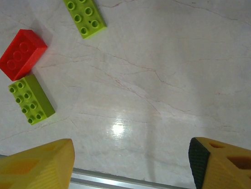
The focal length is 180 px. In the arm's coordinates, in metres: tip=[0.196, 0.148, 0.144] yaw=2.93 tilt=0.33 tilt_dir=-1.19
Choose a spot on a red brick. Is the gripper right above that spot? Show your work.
Red brick: at (21, 54)
Going straight down, the gripper lands at: (151, 88)
Error right in the picture ≈ -0.162 m
Error up in the picture ≈ 0.043 m
Picture right, in the arm's axes = (cos(yaw), sin(yaw)) = (cos(2.93), sin(2.93)) = (-0.978, 0.210)
Picture up, in the arm's axes = (-sin(yaw), cos(yaw)) = (-0.210, -0.978)
Move = error right * picture right + error up * picture up = -0.162 * (-0.978, 0.210) + 0.043 * (-0.210, -0.978) = (0.149, -0.076) m
Target = tip + move = (0.196, 0.148) + (0.149, -0.076) = (0.345, 0.072) m
Length of the move = sqrt(0.149^2 + (-0.076)^2) = 0.167 m
Lined up (within 0.02 m)? 0.167 >= 0.02, so no
